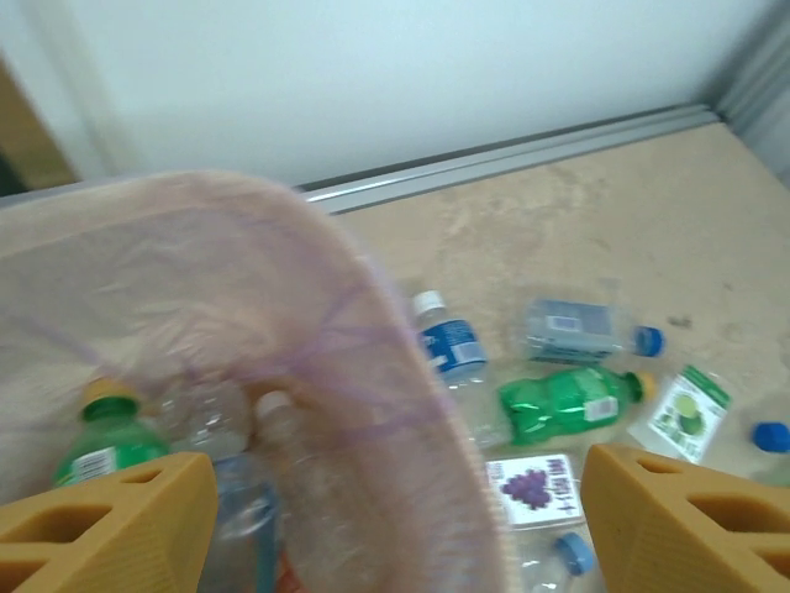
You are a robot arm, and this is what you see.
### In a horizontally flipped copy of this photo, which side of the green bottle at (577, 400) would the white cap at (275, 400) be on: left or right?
Right

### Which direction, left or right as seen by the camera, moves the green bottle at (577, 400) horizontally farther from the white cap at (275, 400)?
Right

